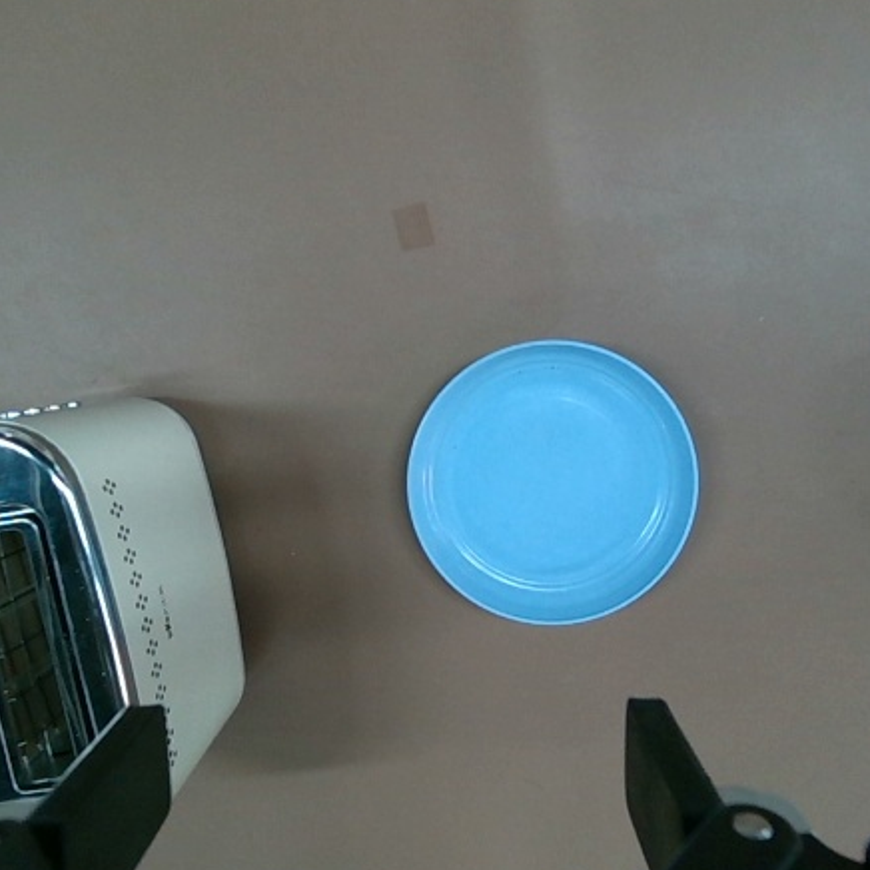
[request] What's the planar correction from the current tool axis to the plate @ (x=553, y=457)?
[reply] right 8.1 centimeters / up 0.6 centimeters
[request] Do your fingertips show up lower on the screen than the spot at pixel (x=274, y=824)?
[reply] no
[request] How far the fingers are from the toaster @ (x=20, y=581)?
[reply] roughly 33.6 centimeters
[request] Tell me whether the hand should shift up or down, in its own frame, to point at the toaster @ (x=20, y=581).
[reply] down
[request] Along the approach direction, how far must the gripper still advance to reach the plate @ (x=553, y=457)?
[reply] roughly 38.2 centimeters
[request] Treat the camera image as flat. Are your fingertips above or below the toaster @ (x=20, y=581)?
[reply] below
